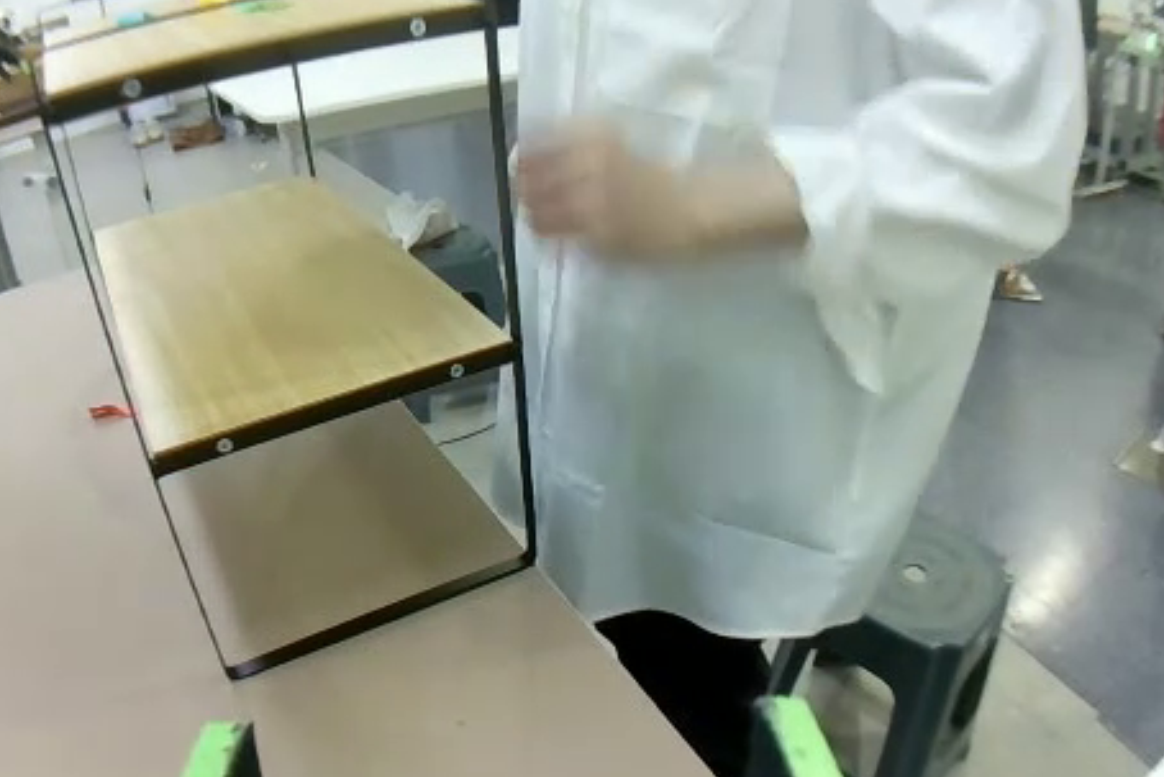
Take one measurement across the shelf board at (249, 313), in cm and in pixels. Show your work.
True size ≈ 19.6 cm
Endpoints: (122, 356), (414, 260)
Size in pixels = √((414 - 122)² + (356 - 260)²) = 307 px
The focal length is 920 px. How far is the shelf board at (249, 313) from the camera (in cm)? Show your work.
Distance = focal length · true size / size in pixels = 920 · 19.6 / 307 = 58.7 cm
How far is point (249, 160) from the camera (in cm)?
467.0
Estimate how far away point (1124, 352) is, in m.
2.240
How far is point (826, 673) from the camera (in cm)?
146.3
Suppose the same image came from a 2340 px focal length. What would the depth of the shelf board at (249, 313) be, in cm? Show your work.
Distance = focal length · true size / size in pixels = 2340 · 19.6 / 307 = 149.4 cm
